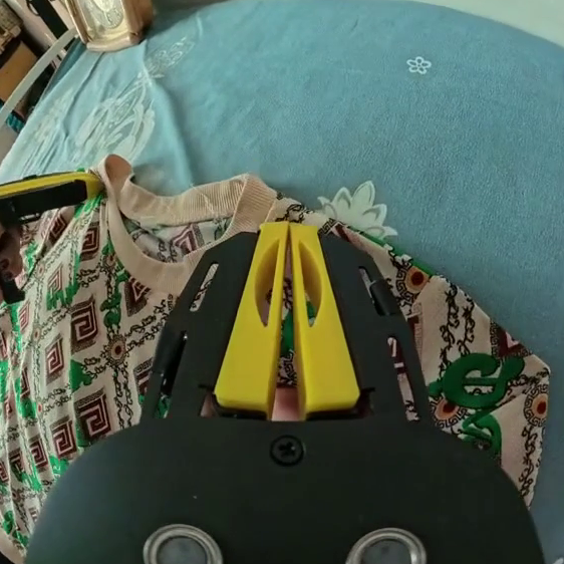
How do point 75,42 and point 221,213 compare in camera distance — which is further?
point 75,42

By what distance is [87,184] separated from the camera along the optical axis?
27.6 centimetres

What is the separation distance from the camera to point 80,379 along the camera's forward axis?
257mm

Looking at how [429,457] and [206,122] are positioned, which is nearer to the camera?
[429,457]

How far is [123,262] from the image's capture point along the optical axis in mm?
262

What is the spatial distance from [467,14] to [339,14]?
16.9 cm

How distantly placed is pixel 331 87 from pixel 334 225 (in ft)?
0.51

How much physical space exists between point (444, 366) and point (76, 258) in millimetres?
393

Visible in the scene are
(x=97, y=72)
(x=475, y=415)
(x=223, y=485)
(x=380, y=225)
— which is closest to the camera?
(x=223, y=485)

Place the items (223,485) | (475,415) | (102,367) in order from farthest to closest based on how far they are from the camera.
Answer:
(102,367) > (475,415) > (223,485)

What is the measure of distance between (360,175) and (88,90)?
668mm

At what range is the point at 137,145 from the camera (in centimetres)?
31.8

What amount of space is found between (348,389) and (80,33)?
1.07m

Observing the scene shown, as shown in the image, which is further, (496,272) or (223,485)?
(496,272)

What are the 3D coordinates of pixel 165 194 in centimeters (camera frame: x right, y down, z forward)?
(-12.6, -9.1, 27.5)

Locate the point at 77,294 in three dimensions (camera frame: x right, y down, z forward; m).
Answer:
(-0.242, 0.023, 0.285)

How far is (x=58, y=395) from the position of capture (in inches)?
10.40

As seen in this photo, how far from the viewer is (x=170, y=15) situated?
421 mm

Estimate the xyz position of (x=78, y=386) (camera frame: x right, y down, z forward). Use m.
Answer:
(-0.221, 0.124, 0.256)

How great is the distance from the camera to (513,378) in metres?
0.14

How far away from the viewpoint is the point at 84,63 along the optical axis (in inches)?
21.17

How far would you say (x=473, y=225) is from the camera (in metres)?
0.17

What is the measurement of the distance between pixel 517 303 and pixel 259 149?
0.25 metres
